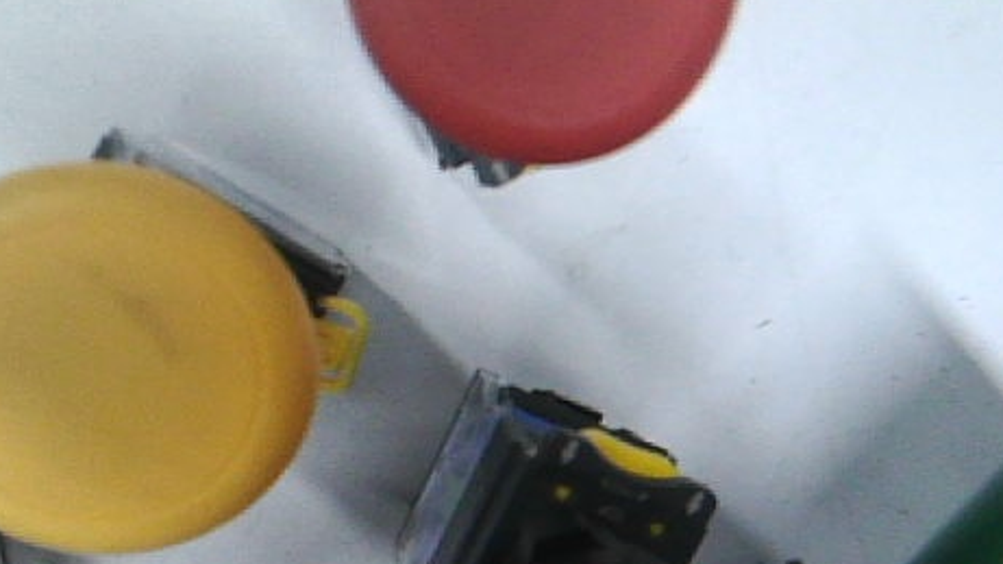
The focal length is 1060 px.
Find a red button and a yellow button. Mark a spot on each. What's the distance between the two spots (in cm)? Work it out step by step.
Red button: at (540, 48), depth ≈ 10.2 cm
Yellow button: at (120, 347), depth ≈ 10.0 cm
Difference across the image ≈ 4.8 cm
Depth difference = 10.2 − 10.0 = 0.2 cm
Straight-line distance = √(difference across the image² + depth difference²) = √(4.8² + 0.2²) = 4.8 cm
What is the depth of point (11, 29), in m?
0.155
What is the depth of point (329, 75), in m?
0.168
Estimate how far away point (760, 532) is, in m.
0.208
